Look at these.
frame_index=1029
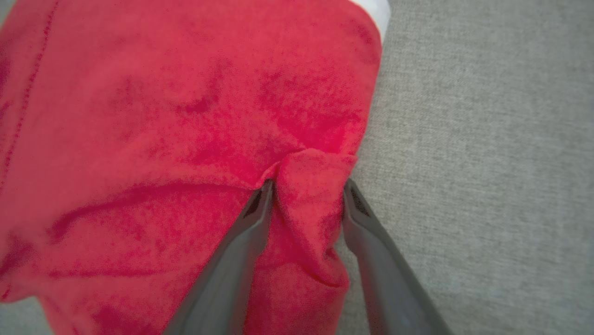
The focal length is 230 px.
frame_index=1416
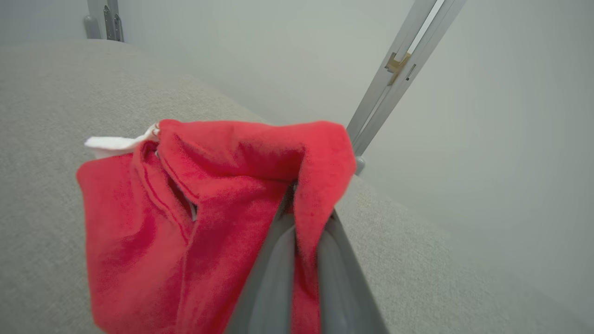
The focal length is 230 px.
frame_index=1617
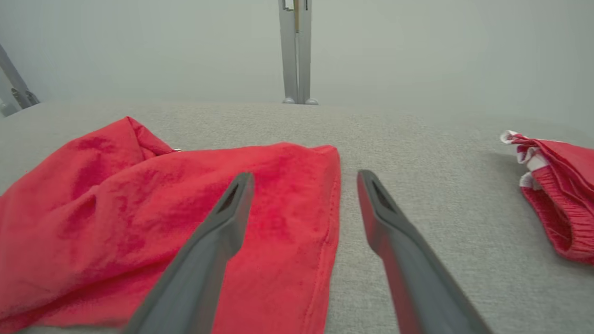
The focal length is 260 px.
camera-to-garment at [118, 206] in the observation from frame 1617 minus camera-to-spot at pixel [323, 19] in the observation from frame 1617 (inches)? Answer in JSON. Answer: {"result_in": -16.2}
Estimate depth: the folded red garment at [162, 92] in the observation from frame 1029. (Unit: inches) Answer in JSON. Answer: {"result_in": 4.4}
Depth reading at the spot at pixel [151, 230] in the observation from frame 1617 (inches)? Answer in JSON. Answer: {"result_in": 8.0}
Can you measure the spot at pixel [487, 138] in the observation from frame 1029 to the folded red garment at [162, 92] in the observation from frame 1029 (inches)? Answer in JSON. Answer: {"result_in": 6.1}
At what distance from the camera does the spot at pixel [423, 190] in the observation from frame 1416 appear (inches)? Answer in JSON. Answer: {"result_in": 23.6}
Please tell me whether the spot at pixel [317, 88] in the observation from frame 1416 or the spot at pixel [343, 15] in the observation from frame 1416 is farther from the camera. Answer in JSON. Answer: {"result": "spot at pixel [317, 88] in the observation from frame 1416"}
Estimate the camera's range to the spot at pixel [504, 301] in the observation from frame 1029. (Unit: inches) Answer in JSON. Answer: {"result_in": 3.4}
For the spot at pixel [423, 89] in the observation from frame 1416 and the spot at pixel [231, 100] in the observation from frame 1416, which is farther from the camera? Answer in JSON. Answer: {"result": "spot at pixel [423, 89] in the observation from frame 1416"}
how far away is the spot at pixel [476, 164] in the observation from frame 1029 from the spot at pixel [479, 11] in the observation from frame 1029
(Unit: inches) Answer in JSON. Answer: {"result_in": 3.5}
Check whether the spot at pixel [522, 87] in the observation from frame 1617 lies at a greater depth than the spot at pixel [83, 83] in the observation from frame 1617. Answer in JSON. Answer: {"result": false}
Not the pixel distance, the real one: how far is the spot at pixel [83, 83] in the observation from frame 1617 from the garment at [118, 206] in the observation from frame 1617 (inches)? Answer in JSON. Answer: {"result_in": 36.4}
